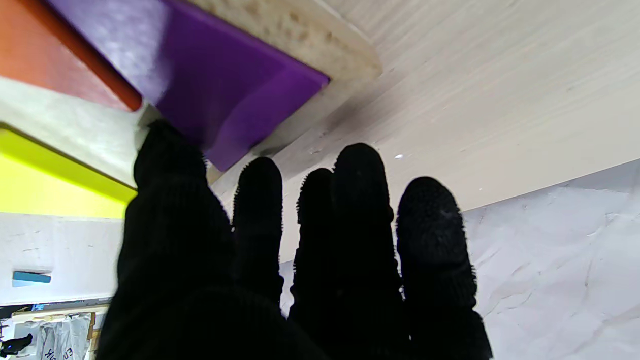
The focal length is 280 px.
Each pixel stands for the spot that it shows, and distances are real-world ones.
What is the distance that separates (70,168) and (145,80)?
0.07m

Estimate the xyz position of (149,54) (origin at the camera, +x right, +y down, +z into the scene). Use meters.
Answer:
(-0.037, -0.027, 0.059)

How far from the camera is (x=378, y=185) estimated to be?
0.09 m

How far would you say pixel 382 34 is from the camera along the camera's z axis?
8.0 cm

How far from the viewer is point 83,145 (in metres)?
0.10

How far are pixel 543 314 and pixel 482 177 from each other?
9.10 inches

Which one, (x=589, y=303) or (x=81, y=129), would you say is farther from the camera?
(x=589, y=303)

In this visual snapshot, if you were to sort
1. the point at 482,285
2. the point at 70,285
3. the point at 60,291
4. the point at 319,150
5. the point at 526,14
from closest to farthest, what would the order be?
the point at 526,14, the point at 319,150, the point at 482,285, the point at 70,285, the point at 60,291

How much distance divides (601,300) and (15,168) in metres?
0.47

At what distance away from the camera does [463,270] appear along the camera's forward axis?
0.296ft

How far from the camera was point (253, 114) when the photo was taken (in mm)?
84

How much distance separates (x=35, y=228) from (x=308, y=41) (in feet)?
0.74

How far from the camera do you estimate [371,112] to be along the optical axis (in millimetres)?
115

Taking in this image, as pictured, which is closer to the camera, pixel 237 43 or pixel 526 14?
pixel 237 43

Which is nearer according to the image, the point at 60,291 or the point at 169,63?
the point at 169,63

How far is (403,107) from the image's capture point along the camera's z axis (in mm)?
115

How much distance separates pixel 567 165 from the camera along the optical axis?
0.713 ft

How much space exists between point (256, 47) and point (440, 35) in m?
0.06

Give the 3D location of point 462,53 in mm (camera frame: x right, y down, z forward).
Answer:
(46, -41, 91)

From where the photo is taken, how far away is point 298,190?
18.6cm

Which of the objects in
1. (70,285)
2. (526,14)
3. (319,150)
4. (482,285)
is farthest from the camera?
(70,285)

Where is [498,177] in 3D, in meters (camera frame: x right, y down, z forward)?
(0.141, -0.002, 0.221)

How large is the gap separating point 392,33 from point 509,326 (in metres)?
0.40
